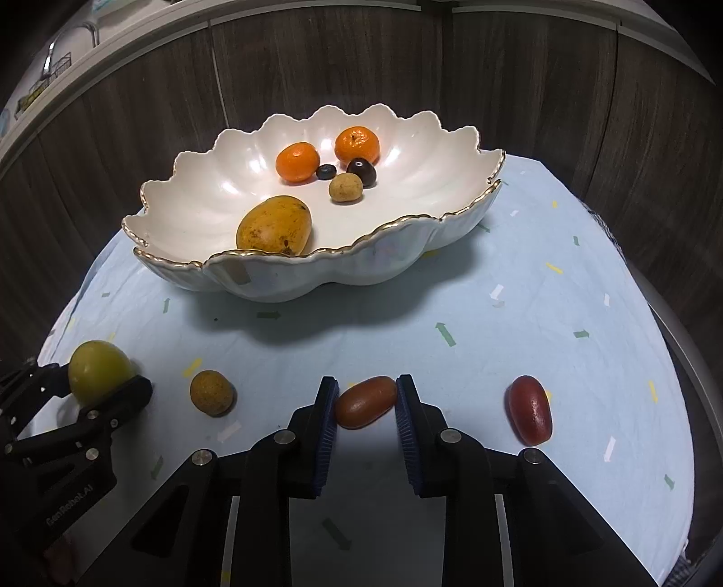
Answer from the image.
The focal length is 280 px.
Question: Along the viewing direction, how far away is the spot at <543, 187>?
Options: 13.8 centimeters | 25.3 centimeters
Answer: 25.3 centimeters

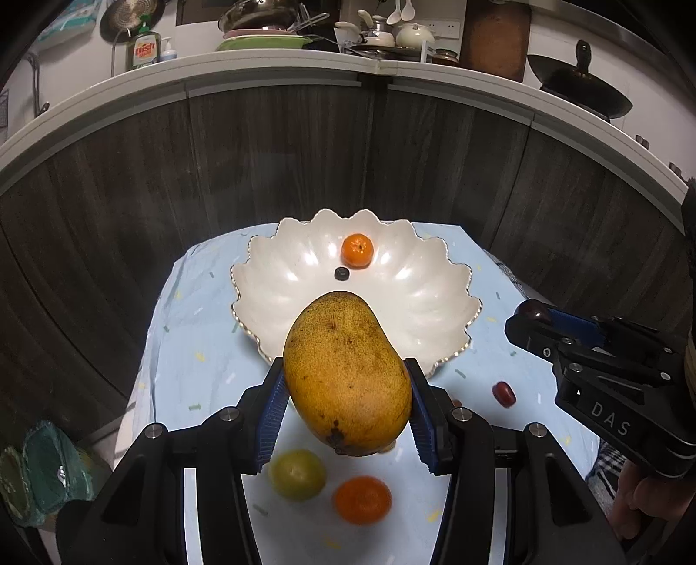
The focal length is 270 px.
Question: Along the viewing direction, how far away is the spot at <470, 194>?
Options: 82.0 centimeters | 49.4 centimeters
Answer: 49.4 centimeters

